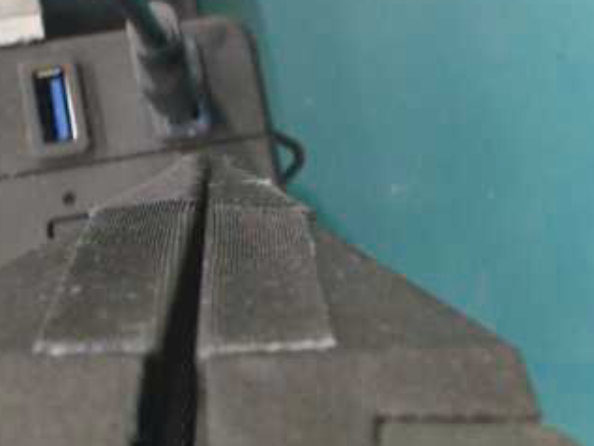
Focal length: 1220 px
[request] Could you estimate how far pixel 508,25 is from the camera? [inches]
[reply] 10.6 in
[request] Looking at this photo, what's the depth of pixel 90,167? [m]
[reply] 0.197 m
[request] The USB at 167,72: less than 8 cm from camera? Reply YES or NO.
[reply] NO
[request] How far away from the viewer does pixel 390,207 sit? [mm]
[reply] 259 mm
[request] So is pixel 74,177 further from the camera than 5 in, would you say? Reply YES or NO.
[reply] YES
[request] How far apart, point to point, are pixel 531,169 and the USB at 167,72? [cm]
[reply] 11.4 cm
